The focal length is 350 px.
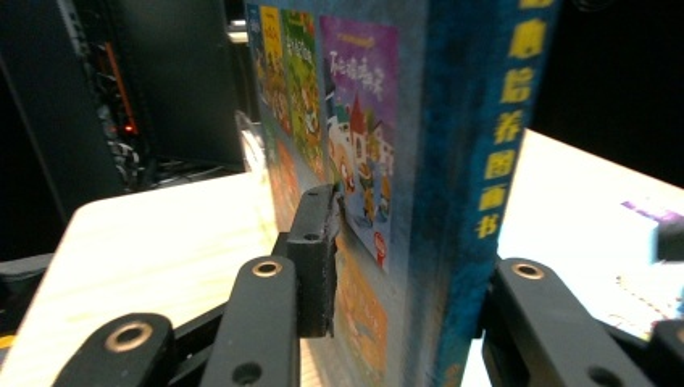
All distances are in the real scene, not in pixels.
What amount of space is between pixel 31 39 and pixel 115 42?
559mm

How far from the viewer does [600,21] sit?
127.5 cm

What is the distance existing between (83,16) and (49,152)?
0.680 meters

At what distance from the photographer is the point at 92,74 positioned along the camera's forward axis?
1612 mm

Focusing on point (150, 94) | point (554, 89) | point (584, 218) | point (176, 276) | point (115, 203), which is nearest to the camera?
point (176, 276)

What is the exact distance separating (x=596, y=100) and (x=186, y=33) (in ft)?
5.581

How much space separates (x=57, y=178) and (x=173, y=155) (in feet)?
2.137

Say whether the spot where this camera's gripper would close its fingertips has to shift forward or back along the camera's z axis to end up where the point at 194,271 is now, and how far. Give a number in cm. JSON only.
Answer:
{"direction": "forward", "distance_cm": 25.9}

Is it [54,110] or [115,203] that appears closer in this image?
[115,203]

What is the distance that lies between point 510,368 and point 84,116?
1563 millimetres

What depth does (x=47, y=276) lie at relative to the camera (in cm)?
37.1

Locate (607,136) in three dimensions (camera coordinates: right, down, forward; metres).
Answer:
(1.009, -0.223, 1.325)

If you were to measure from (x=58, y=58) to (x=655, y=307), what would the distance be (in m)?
1.582

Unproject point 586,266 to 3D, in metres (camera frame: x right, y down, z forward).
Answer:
(0.258, 0.077, 0.368)

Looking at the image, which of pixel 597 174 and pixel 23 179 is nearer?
pixel 597 174

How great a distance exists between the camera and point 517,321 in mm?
63

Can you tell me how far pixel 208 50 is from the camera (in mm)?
1516

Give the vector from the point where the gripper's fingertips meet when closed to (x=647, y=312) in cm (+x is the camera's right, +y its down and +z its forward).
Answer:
(26.7, 9.9, 20.2)

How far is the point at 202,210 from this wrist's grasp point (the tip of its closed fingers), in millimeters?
417

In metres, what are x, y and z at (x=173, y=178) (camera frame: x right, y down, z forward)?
(-0.948, -0.092, 1.950)

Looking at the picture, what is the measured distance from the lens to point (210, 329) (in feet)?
0.225

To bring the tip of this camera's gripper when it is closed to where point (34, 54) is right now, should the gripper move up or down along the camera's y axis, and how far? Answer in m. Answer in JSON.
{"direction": "up", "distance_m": 0.460}

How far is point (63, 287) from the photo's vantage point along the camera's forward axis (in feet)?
1.170

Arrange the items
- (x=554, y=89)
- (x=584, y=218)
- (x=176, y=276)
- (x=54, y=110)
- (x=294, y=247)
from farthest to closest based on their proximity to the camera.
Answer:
(x=554, y=89), (x=54, y=110), (x=584, y=218), (x=176, y=276), (x=294, y=247)

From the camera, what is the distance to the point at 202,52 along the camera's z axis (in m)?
1.533

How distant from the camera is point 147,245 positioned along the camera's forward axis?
0.412 meters

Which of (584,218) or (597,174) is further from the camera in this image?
(597,174)
